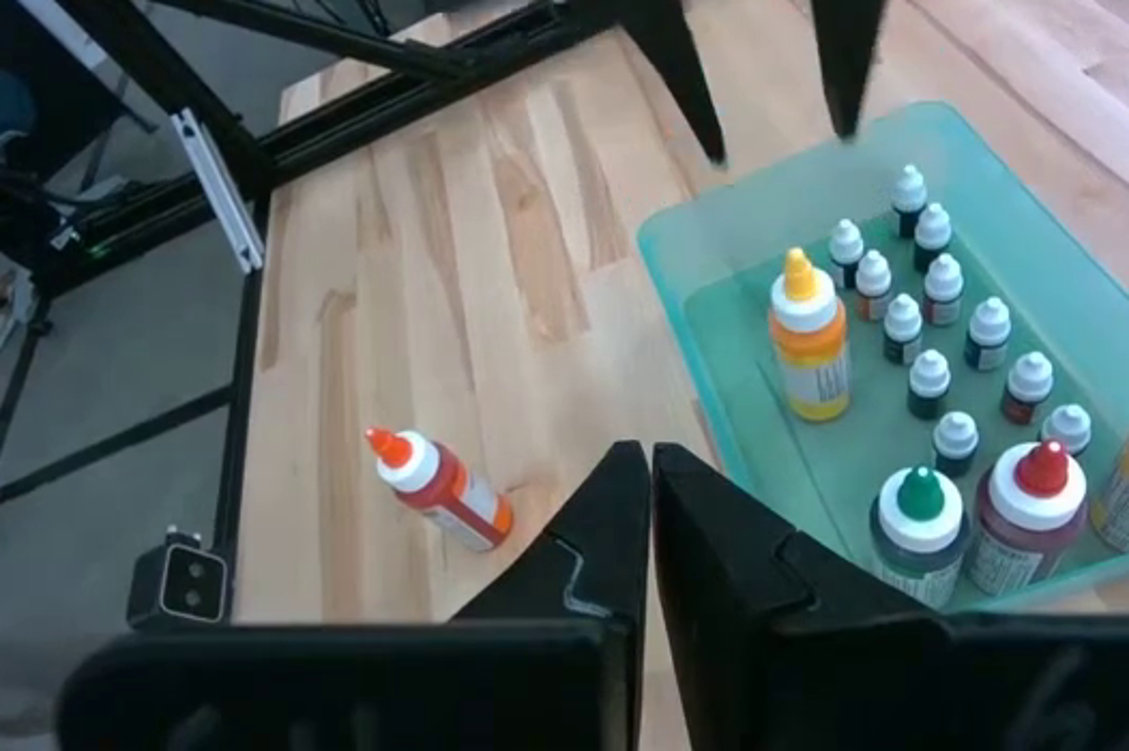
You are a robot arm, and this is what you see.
Operator: In the picture, is moving to the yellow-orange dropper bottle at <808, 314> from the centre a move towards or away from the left edge?
Robot: Away from.
Operator: If I poke the yellow-orange dropper bottle at <808, 314> on its left side, will it slide toward the centre of the photo?
Robot: No.
